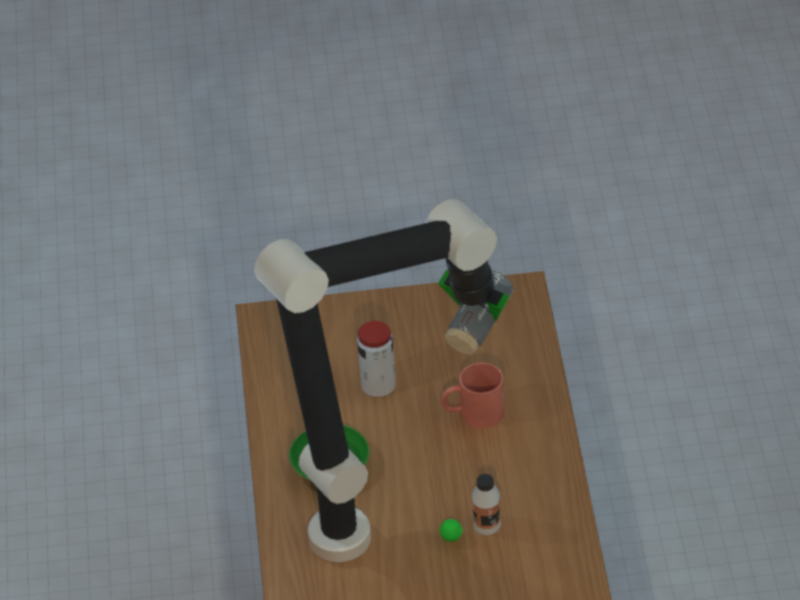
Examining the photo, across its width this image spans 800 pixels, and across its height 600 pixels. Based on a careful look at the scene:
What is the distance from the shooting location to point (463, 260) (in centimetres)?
480.9

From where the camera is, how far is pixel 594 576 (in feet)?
16.739

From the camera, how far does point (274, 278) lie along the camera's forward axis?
4681 millimetres

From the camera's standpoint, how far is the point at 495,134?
701.2 centimetres

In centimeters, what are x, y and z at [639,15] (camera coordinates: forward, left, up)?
(730.5, -58.7, 69.7)

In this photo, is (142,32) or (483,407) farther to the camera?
(142,32)

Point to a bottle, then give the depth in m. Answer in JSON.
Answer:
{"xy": [486, 505], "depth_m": 5.129}

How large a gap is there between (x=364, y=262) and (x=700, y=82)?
254.3 centimetres

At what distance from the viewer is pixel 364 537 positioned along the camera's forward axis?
16.885 ft

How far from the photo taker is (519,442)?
533.6 centimetres

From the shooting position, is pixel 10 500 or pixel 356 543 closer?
pixel 356 543

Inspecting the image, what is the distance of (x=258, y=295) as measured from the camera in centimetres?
665.8

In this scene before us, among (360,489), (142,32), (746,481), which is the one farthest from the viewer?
(142,32)

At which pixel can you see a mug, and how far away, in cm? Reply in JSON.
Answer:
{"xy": [479, 395], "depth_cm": 530.7}

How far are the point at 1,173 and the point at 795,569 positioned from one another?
2.163 metres

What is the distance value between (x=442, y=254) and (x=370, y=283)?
187.2 centimetres

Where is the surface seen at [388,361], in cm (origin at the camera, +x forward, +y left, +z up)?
(537.7, 2.1, -11.1)

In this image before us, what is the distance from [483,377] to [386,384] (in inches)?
7.01

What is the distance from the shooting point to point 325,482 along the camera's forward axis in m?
5.016
